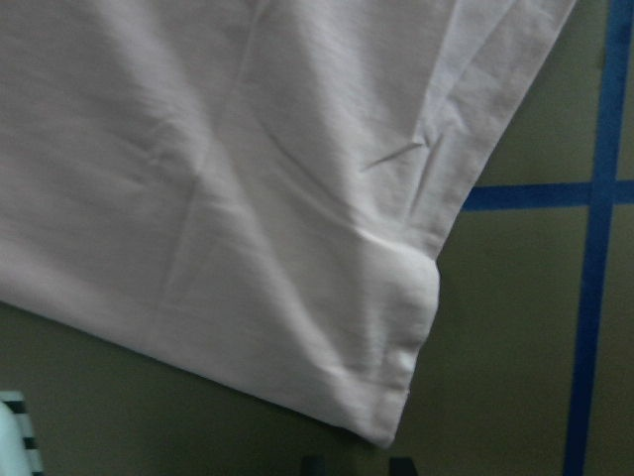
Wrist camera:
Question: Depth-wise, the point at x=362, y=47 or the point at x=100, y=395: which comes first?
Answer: Pretty sure it's the point at x=362, y=47.

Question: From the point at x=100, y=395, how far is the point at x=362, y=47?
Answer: Around 18.7cm, point to point.

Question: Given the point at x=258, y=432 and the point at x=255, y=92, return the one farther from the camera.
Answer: The point at x=258, y=432 lies farther out.

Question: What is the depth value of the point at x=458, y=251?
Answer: Close to 18.9cm.

